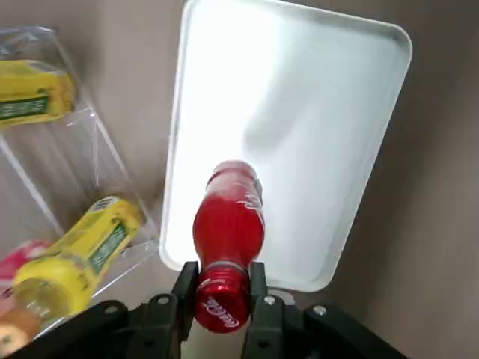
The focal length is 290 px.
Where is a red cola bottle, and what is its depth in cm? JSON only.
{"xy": [228, 226], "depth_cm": 17.7}
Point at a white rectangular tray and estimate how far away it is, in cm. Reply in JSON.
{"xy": [288, 87], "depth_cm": 36.1}
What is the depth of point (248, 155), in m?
0.393
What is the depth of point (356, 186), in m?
0.404
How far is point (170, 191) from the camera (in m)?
0.415
